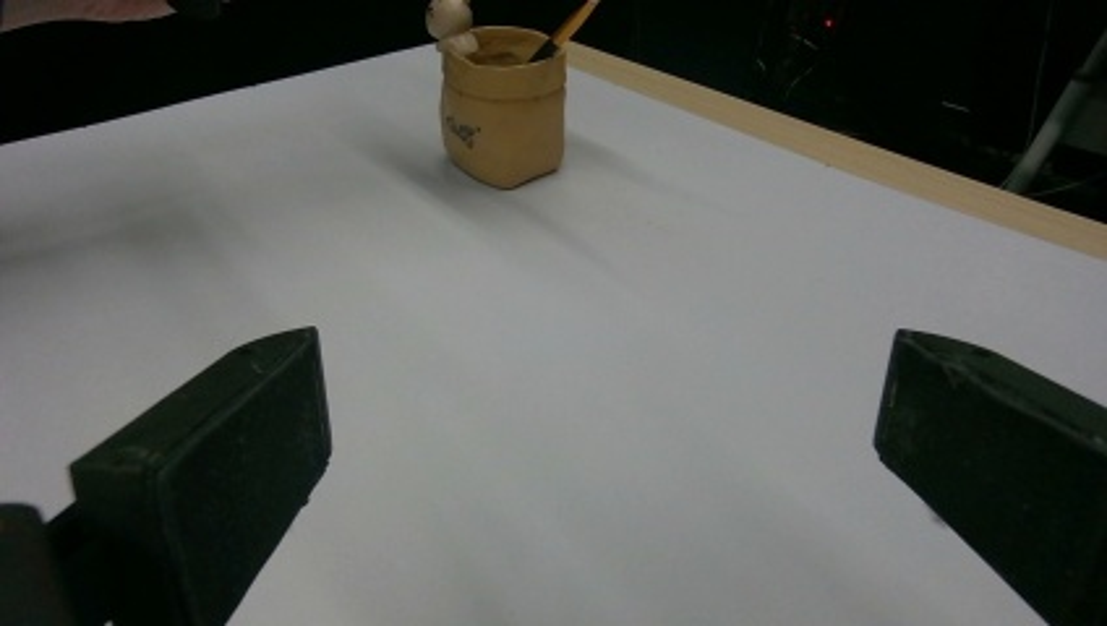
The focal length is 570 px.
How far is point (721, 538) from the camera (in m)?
0.19
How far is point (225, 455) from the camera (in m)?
0.06
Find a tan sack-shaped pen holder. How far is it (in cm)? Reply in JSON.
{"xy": [502, 108], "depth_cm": 32.3}
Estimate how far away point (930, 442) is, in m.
0.08
